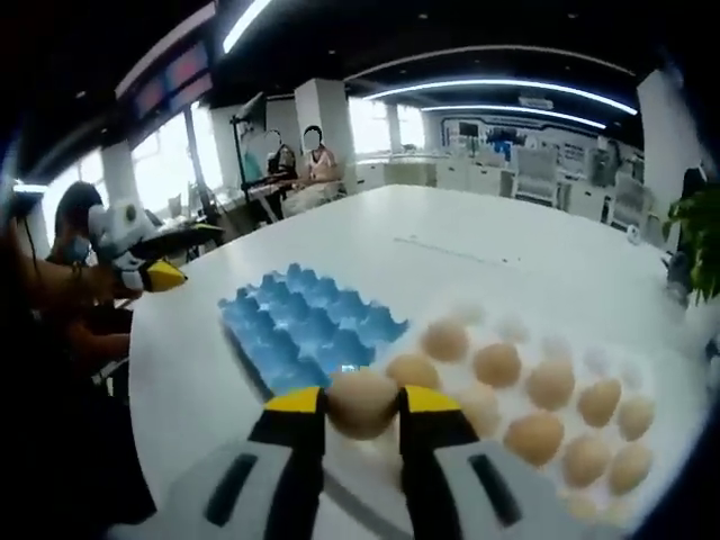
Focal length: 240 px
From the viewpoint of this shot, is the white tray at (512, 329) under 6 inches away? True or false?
false
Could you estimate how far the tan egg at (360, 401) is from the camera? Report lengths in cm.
approx. 10.0 centimeters
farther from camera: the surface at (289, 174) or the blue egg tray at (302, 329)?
the surface at (289, 174)
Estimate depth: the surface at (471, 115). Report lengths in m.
approx. 5.019 meters
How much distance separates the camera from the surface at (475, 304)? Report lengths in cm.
approx. 24.1 centimeters
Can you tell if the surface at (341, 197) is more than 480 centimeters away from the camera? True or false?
false
